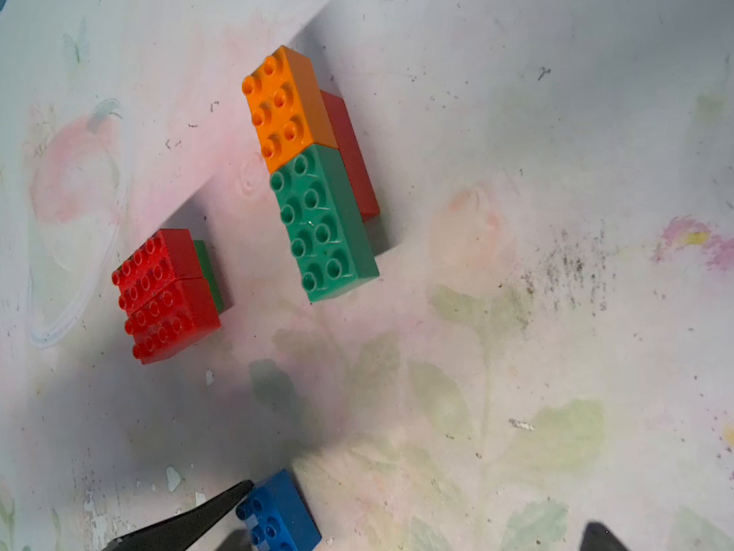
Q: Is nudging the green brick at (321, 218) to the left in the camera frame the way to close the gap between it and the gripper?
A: no
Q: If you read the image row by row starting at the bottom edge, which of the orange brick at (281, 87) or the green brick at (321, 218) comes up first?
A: the green brick
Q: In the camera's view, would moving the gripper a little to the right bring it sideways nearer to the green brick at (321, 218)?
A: no
